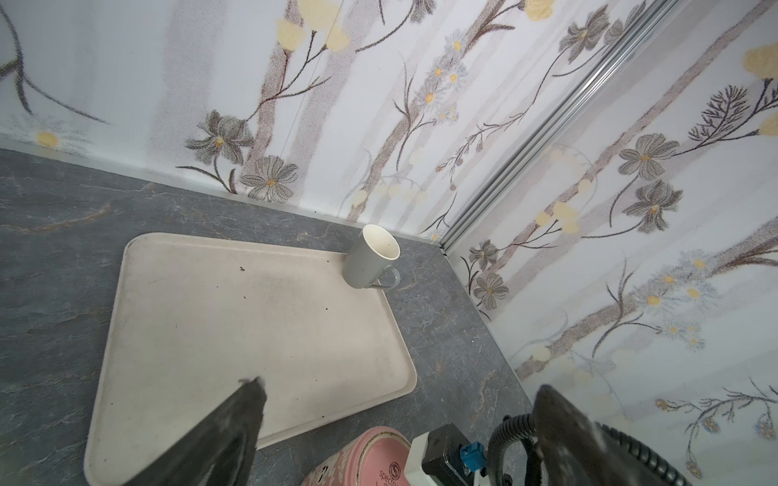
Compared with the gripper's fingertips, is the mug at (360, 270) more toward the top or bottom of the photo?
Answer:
top
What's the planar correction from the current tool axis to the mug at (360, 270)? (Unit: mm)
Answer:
left: 62 millimetres, then down: 179 millimetres
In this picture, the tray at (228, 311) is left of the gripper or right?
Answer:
left
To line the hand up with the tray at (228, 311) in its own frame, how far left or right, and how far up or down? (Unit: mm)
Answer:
left: 220 millimetres, then down: 151 millimetres
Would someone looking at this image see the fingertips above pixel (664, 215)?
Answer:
no
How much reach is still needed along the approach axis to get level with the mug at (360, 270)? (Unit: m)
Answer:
0.356 metres
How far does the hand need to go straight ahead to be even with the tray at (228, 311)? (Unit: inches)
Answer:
8.7 inches
